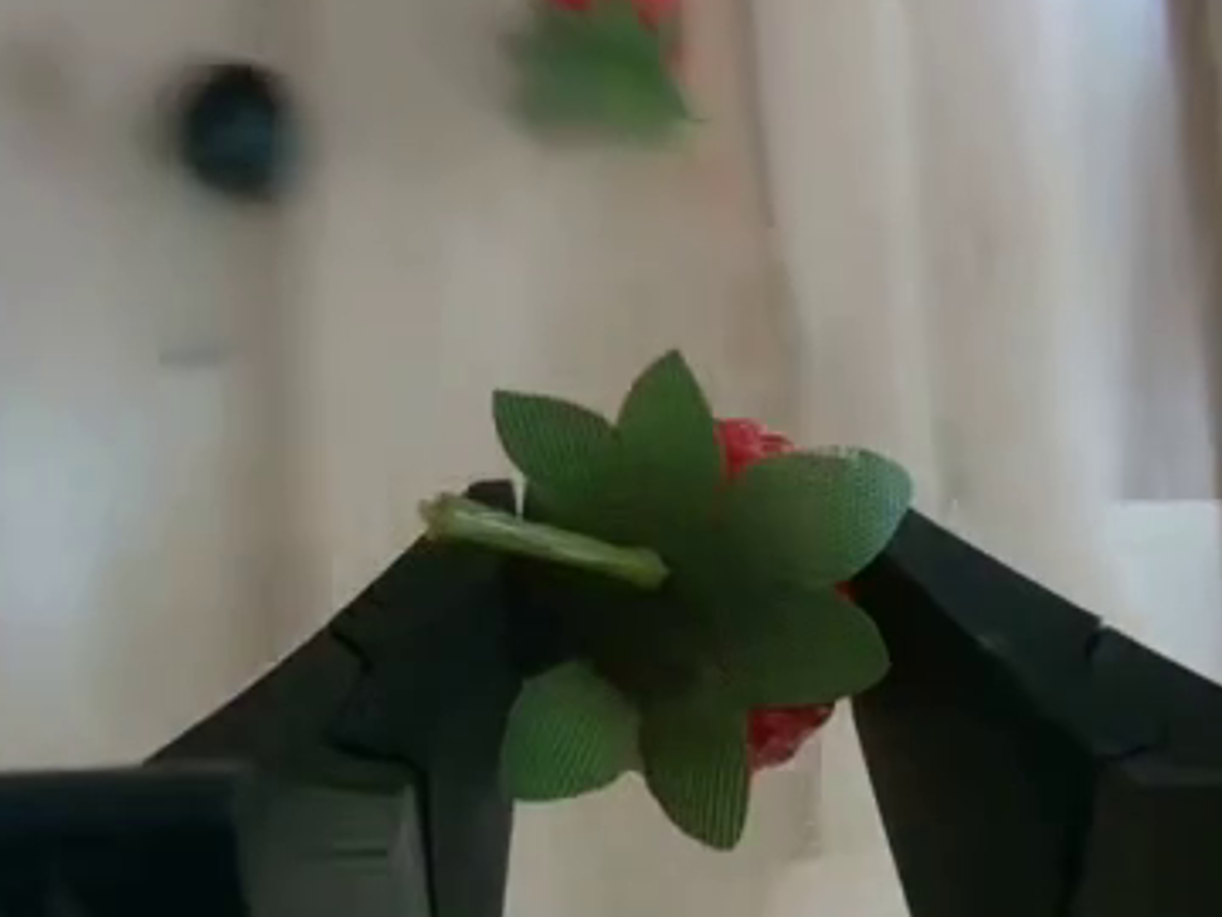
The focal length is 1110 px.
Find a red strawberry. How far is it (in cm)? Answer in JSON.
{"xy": [599, 45], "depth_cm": 20.8}
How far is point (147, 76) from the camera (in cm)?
21.0
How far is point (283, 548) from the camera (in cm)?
20.5
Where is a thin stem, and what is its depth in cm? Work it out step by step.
Location: (456, 517)
Edge pixels: (421, 511), (665, 570)
Apparent span = √((665 - 421)² + (570 - 511)²) = 251 px
Actual span ≈ 2.2 cm
Distance = focal length · actual span / apparent span = 1110 · 2.2 / 251 = 9.7 cm
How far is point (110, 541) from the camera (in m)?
0.198
